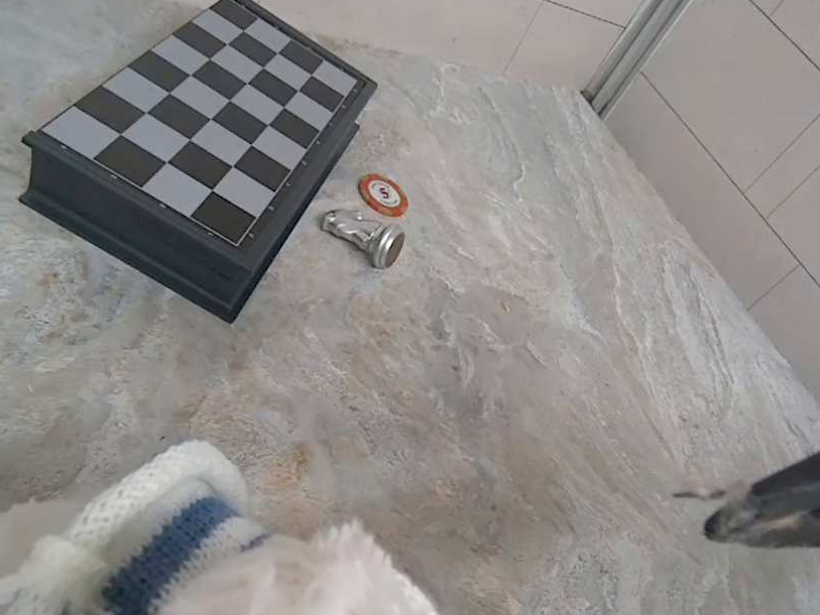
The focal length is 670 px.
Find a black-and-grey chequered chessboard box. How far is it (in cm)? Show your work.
Position in the image: (179, 167)
Edges: (106, 81), (304, 209)
Span in pixels = sqrt((304 - 106)^2 + (209 - 81)^2) = 236 px
Real span: about 13.0 cm
Distance = focal length * real span / span in pixels = 670 * 13.0 / 236 = 36.9 cm
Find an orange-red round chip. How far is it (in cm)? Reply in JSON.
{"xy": [380, 193], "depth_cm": 51.0}
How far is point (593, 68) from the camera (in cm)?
83.5
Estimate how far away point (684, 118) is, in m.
0.795
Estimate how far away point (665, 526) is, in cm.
45.1
